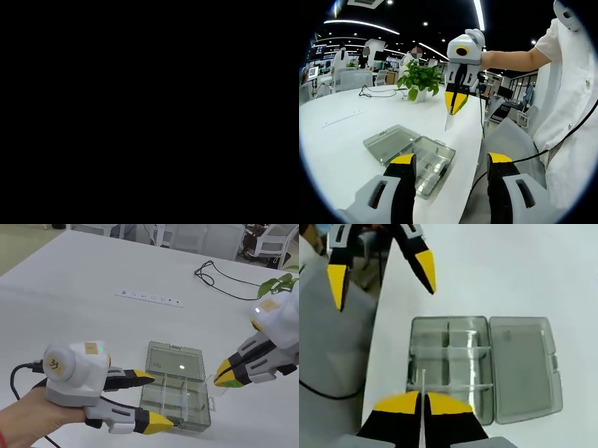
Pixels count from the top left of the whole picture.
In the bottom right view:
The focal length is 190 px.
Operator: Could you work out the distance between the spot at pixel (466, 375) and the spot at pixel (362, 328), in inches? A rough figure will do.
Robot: 8
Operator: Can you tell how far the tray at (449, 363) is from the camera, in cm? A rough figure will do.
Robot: 29
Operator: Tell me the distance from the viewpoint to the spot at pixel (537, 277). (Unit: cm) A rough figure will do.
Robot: 37
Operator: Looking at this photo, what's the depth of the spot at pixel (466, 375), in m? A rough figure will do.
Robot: 0.29
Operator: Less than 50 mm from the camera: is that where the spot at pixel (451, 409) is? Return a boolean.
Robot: False
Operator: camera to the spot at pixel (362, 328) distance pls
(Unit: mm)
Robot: 309
